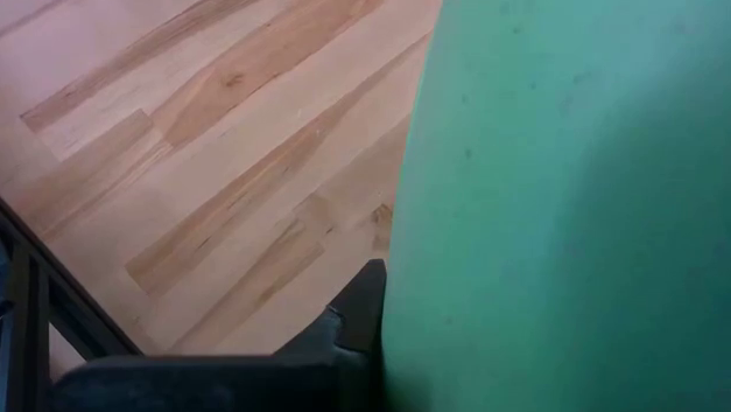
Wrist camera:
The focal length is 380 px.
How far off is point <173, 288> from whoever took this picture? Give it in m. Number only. 0.285
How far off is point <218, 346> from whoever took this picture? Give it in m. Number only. 0.287
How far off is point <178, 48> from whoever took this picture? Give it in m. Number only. 0.299
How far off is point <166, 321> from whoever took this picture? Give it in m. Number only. 0.282
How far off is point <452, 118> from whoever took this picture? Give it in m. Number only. 0.063
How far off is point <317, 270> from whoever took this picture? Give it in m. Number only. 0.302
